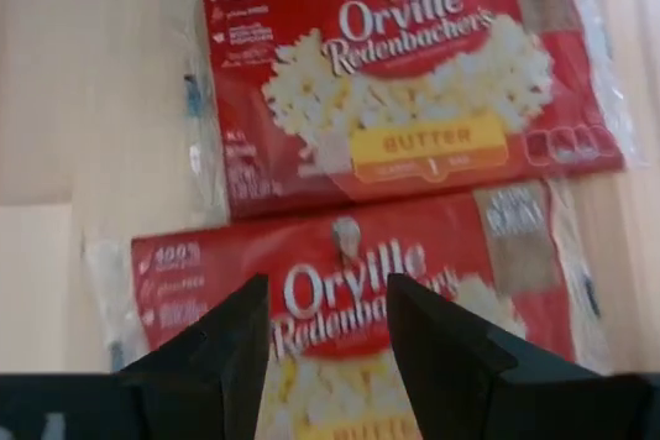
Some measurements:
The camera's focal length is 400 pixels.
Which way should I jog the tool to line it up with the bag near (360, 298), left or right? Hmm, right.
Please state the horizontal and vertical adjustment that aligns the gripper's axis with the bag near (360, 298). You'd move 2 cm right and 3 cm down.
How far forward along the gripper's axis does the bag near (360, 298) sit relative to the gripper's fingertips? The bag near (360, 298): 4 cm.
